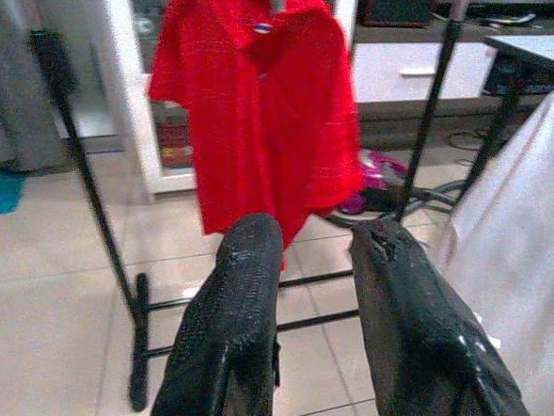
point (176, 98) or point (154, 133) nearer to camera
Point (176, 98).

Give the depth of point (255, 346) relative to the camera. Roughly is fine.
0.06 meters.

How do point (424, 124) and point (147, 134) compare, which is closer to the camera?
Point (424, 124).

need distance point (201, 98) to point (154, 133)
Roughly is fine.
0.57 meters.

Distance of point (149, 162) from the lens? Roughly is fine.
1.22 meters.

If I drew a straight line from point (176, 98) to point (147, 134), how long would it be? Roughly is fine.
0.50 meters.

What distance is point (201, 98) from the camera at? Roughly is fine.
0.67 meters.

